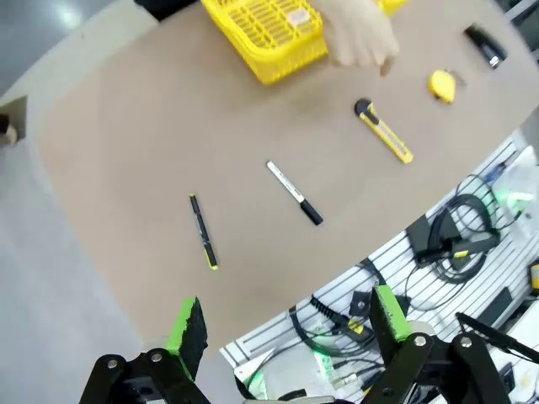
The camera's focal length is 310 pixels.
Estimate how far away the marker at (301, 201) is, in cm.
52.0
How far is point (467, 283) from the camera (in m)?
0.68
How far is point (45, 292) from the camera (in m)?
1.37
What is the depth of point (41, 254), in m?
1.36
